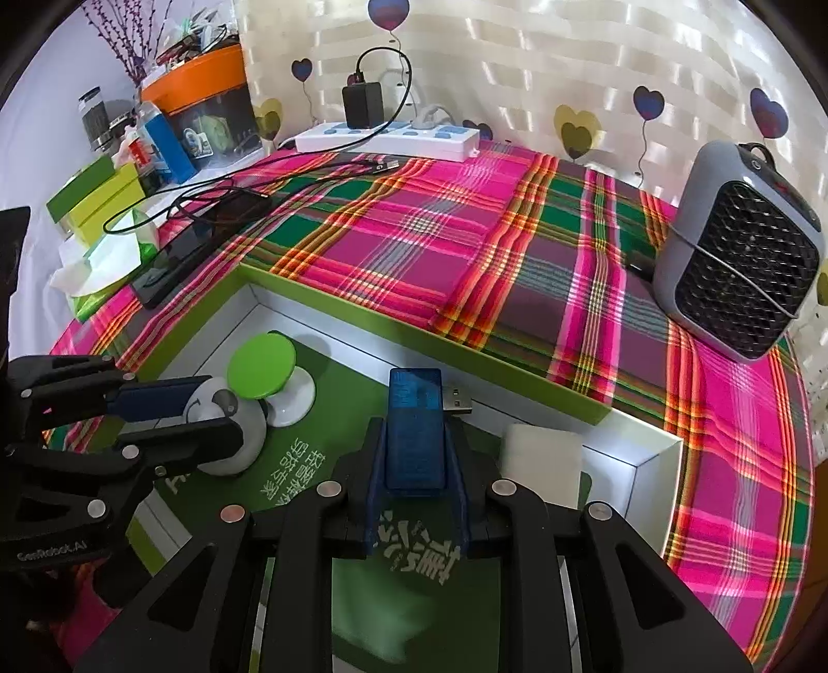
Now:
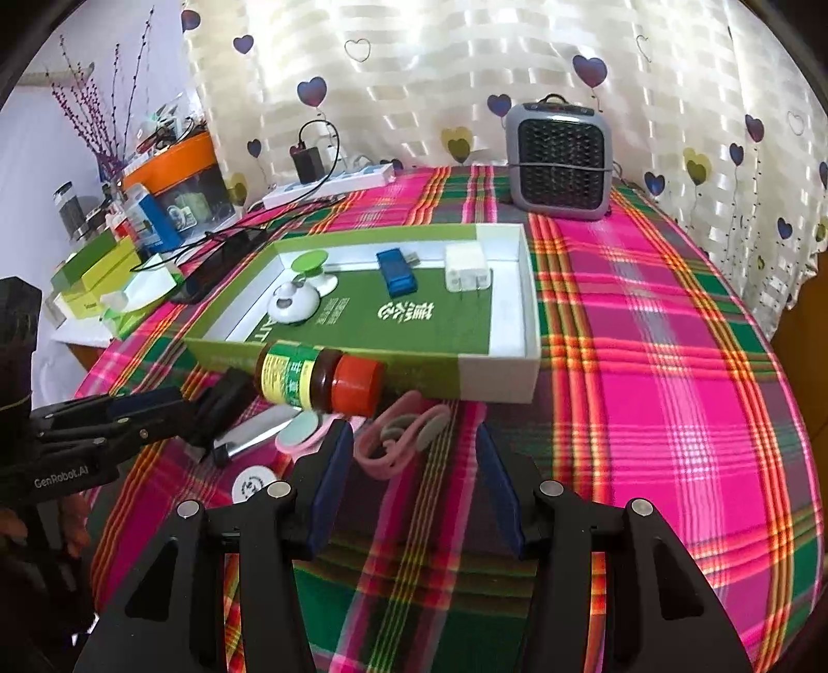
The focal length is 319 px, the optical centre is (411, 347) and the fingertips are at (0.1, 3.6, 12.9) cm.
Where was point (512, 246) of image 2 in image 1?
[642, 453]
